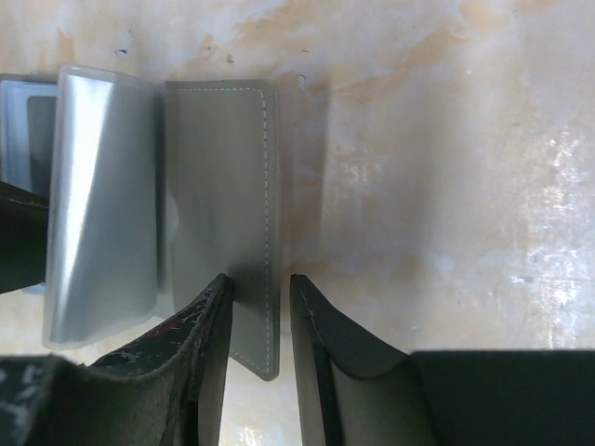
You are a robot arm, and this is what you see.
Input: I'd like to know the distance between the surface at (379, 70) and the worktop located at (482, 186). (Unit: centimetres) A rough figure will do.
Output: about 5 centimetres
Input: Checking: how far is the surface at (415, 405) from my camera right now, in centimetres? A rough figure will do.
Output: about 4 centimetres
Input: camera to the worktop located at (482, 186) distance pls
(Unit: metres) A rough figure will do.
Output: about 0.13 metres
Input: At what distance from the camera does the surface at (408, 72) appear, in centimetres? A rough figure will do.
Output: about 13 centimetres
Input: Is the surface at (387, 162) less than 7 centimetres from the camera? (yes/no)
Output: no
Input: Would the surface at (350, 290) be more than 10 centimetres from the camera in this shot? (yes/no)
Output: yes
